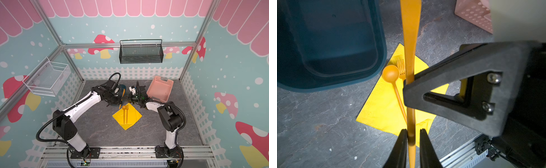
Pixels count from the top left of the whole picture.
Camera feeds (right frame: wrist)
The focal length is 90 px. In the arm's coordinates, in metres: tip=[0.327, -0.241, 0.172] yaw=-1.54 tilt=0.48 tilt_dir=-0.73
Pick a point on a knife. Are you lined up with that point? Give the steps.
Knife: pixel (409, 43)
Where the gripper would land: (412, 135)
Gap right in the image: about -0.009 m
Gap up in the image: about 0.078 m
Image right, in the arm's axes = (cos(yaw), sin(yaw)) = (cos(-1.54), sin(-1.54)) = (0.031, -1.000)
Image up, in the arm's axes = (-sin(yaw), cos(yaw)) = (1.000, 0.031)
Move = gap right * image right + gap up * image up = -0.009 * (0.031, -1.000) + 0.078 * (1.000, 0.031) = (0.078, 0.011) m
New position = tip + move = (0.327, -0.241) + (0.078, 0.011) = (0.405, -0.230) m
Length of the move = sqrt(0.078^2 + 0.011^2) = 0.079 m
Lined up (within 0.02 m)? 0.079 >= 0.02, so no
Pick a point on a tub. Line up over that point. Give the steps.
Tub: pixel (384, 43)
Where the gripper would land: (412, 135)
Gap right in the image: about -0.018 m
Gap up in the image: about 0.103 m
Image right, in the arm's axes = (cos(yaw), sin(yaw)) = (cos(-1.54), sin(-1.54)) = (0.031, -1.000)
Image up, in the arm's axes = (-sin(yaw), cos(yaw)) = (1.000, 0.031)
Move = gap right * image right + gap up * image up = -0.018 * (0.031, -1.000) + 0.103 * (1.000, 0.031) = (0.102, 0.021) m
New position = tip + move = (0.327, -0.241) + (0.102, 0.021) = (0.429, -0.220) m
Length of the move = sqrt(0.102^2 + 0.021^2) = 0.104 m
Lined up before the move (within 0.02 m)? 0.104 >= 0.02, so no
